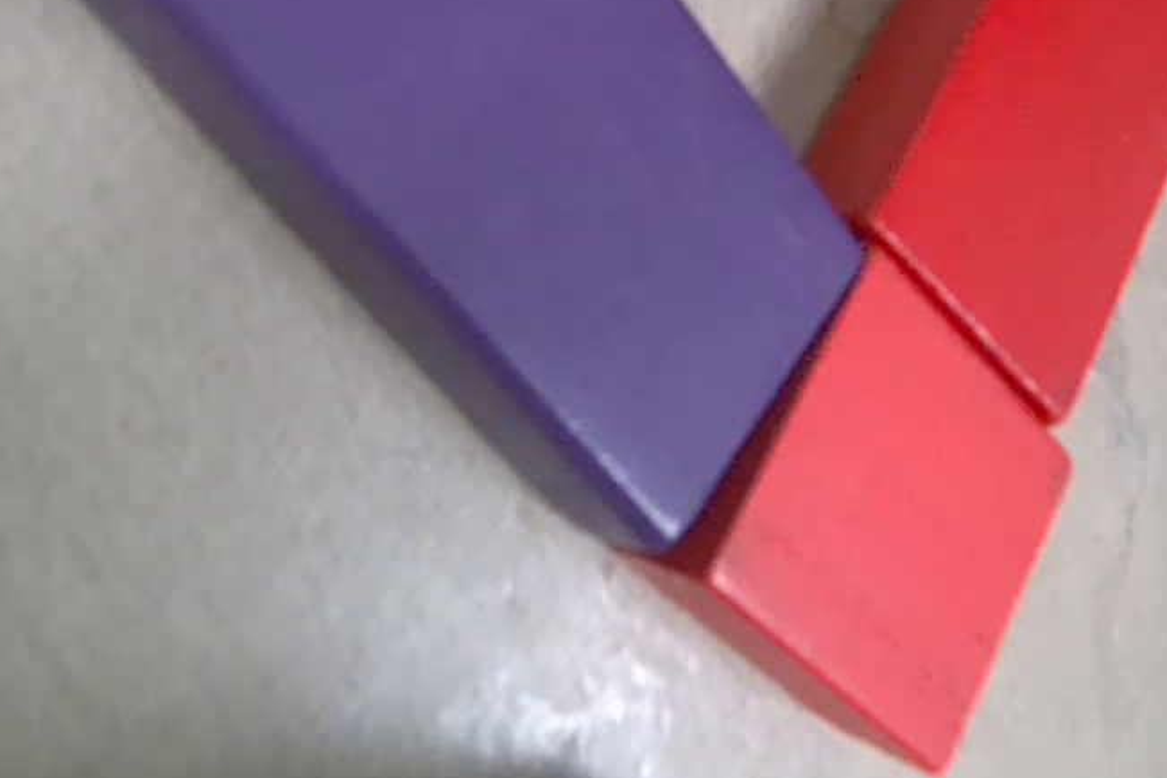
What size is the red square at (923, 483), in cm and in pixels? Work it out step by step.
Real size ≈ 3.0 cm
Endpoints: (789, 683), (997, 374)
Apparent size = √((997 - 789)² + (683 - 374)²) = 372 px
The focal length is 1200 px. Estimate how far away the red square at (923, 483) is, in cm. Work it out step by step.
Depth = focal length × real size / apparent size = 1200 × 3.0 / 372 = 9.7 cm
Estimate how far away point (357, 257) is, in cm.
8.0
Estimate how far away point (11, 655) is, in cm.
7.6
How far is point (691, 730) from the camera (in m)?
0.103
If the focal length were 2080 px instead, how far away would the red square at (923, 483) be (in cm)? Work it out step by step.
Depth = focal length × real size / apparent size = 2080 × 3.0 / 372 = 16.8 cm
